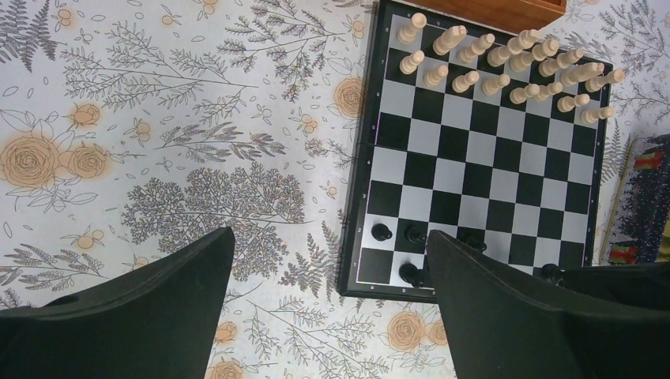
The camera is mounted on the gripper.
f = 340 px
Left/right offset of the board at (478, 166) with respect to the end effector in cm? -> 14.4 centimetres right
In gripper-forward terms, how far away is the board from the tips in cm? -> Approximately 15.8 centimetres
